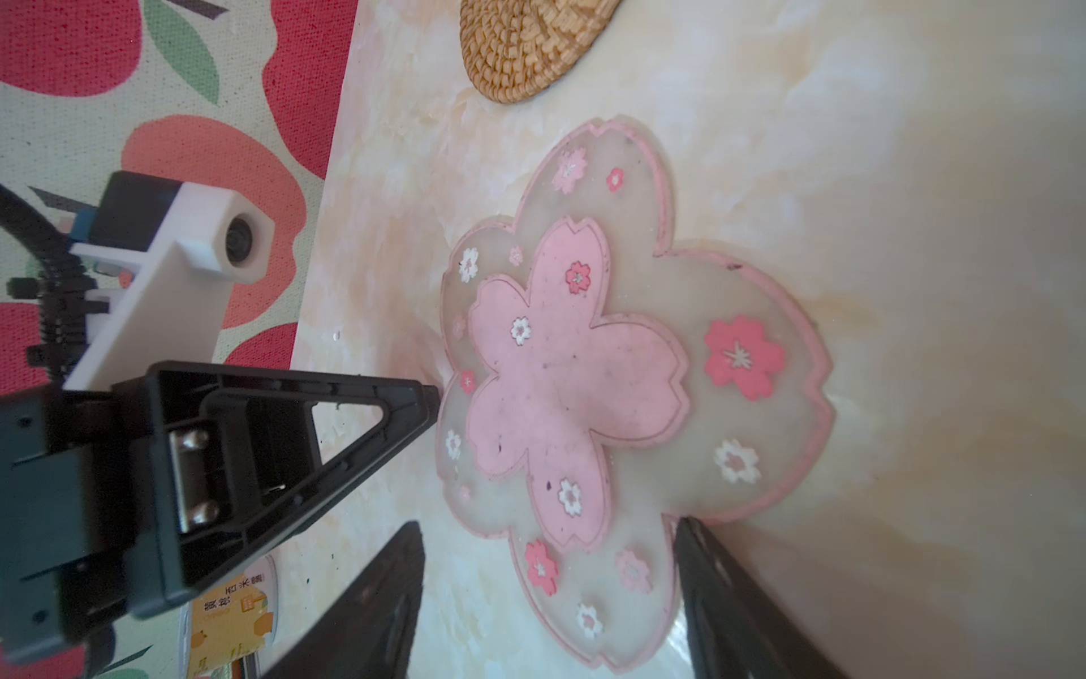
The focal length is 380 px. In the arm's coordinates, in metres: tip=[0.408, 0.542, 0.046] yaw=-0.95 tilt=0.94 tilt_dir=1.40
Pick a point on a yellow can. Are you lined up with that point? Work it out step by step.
Yellow can: pixel (229, 616)
Going straight down, the gripper lands at: (605, 523)
Error right in the picture ≈ -0.390 m
Error up in the picture ≈ -0.153 m
Picture right, in the arm's axes = (cos(yaw), sin(yaw)) = (cos(-0.95), sin(-0.95)) = (0.582, -0.813)
Picture up, in the arm's axes = (-sin(yaw), cos(yaw)) = (0.813, 0.582)
Move = error right · picture right + error up · picture up = -0.390 · (0.582, -0.813) + (-0.153) · (0.813, 0.582) = (-0.351, 0.228) m
Target = tip + move = (0.408, 0.542) + (-0.351, 0.228) = (0.057, 0.770) m
Distance to move = √((-0.351)² + 0.228²) = 0.419 m
Lined up (within 0.02 m)? 0.419 ≥ 0.02, so no
